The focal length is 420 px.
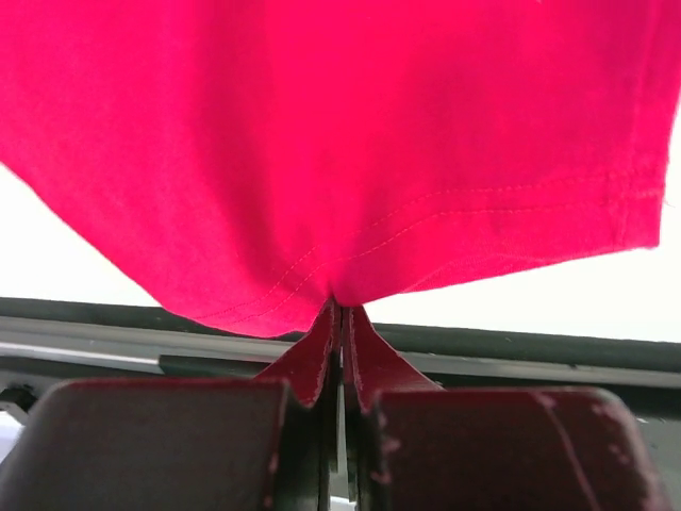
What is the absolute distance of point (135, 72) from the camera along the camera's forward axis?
0.374 feet

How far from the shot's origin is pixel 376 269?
130mm

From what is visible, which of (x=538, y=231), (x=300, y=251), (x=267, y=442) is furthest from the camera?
(x=300, y=251)

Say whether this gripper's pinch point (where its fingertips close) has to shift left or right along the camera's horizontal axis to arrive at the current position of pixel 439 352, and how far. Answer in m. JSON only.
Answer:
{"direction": "right", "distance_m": 0.038}

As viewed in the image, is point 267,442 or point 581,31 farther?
point 581,31

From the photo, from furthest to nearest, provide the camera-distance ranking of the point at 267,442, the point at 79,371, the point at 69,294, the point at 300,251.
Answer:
1. the point at 79,371
2. the point at 69,294
3. the point at 300,251
4. the point at 267,442

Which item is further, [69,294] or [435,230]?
[69,294]

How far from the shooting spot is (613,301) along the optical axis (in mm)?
124

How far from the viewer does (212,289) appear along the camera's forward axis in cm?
15.3

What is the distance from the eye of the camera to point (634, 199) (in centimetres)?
10.3

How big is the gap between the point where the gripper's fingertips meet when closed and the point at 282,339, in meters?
0.05

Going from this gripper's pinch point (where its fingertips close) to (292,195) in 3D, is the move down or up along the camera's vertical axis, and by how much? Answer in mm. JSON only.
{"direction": "up", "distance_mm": 37}

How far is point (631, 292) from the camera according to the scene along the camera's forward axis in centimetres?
12.1

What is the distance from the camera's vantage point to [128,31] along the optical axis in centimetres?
10.8

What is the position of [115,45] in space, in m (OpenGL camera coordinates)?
(-0.062, 0.057, -0.111)

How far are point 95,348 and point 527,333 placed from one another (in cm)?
20.9

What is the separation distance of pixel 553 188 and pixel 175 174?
10.9 cm

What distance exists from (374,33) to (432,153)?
0.03 m

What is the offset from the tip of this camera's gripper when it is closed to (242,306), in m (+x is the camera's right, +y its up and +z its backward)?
(-0.037, 0.001, -0.005)

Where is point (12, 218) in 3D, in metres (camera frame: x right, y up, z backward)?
(-0.135, 0.016, -0.167)

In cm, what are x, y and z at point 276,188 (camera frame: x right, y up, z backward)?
(-2.1, 2.1, -12.6)

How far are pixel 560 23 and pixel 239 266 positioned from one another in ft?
0.37

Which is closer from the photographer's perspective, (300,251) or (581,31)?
(581,31)

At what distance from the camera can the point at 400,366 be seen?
0.288 ft

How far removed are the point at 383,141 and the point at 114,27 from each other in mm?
77

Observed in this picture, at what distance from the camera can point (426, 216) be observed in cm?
11.9

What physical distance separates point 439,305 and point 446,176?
4.8 centimetres
